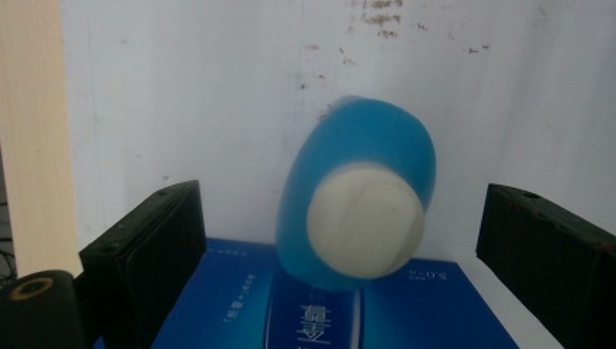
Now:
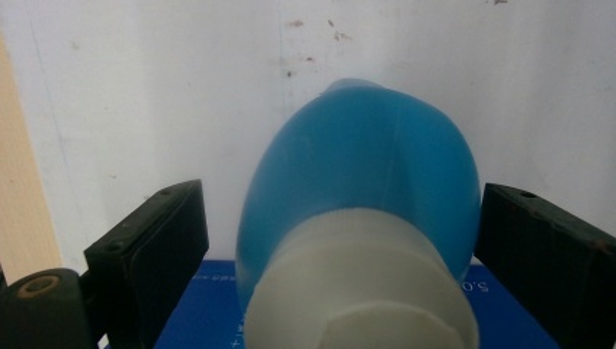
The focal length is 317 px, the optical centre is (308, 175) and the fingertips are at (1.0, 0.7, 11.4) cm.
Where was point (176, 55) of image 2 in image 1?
[208, 60]
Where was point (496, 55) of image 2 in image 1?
[467, 92]
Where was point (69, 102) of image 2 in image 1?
[109, 87]
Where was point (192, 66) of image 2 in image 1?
[221, 70]
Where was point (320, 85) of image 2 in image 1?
[328, 98]
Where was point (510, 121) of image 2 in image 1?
[475, 144]
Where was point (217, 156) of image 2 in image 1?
[231, 148]
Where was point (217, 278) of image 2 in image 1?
[221, 251]
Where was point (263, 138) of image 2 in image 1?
[274, 137]
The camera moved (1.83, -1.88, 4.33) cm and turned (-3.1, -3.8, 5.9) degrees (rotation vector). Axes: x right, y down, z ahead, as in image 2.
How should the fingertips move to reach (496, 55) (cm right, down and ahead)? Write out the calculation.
Match in image 1: (467, 92)
Lens distortion: small, but there's too little parallax to triangulate reliably
Depth by eye ≈ 21.3 cm
Right of the camera ≈ 12.8 cm
Down from the camera ≈ -8.1 cm
Offset = (right, down, depth) − fingertips = (12.8, -8.1, 21.3) − (1.0, 0.7, 11.4) = (11.8, -8.8, 9.9) cm
Between the fingers? no
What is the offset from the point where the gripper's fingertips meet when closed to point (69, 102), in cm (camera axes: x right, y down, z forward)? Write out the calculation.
Match in image 1: (109, 87)
Lens distortion: small
Without the rotation = (109, 87) rotated by (3.1, 3.8, -5.9) degrees = (126, 92)
Disparity in x = 126 − 69 = 57 px
Pixels from centre = 126 − 308 = -182 px
Depth = (focal length × move right − pixels from centre × move ahead) / disparity = (317 × 1.83 − (-182) × 4.33) / 57 = (580.11 − (-788.06)) / 57 = 1368.17 / 57 = 24.0 cm
Right of the camera ≈ -18.4 cm
Down from the camera ≈ -5.6 cm
Offset = (right, down, depth) − fingertips = (-18.4, -5.6, 24.0) − (1.0, 0.7, 11.4) = (-19.4, -6.3, 12.6) cm
Between the fingers? no
